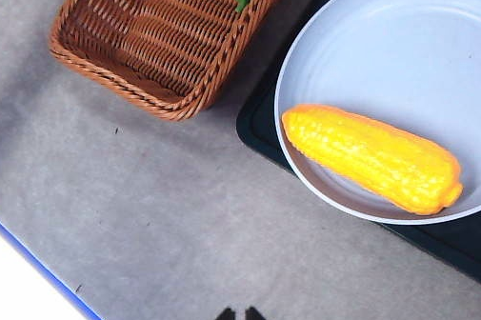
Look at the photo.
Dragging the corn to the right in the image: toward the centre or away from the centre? away from the centre
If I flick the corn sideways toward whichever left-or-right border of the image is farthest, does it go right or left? left
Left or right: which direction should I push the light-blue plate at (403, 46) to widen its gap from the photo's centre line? right
